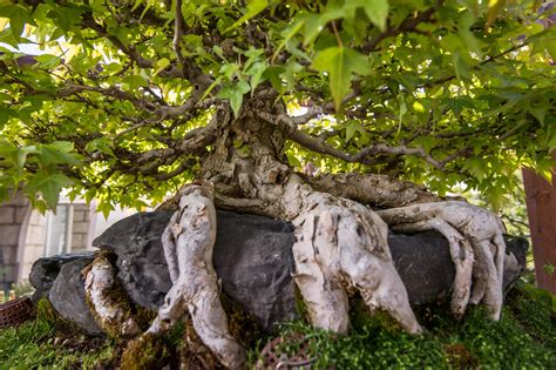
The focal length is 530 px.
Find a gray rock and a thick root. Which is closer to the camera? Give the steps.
Gray rock: pixel (241, 268), depth ≈ 54.0 cm
Thick root: pixel (346, 263), depth ≈ 48.6 cm
Depths: 48.6 < 54.0
Closer: thick root
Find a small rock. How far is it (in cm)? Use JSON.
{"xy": [73, 296], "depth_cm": 62.9}
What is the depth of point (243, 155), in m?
0.71
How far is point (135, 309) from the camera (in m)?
0.57
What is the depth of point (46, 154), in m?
0.40
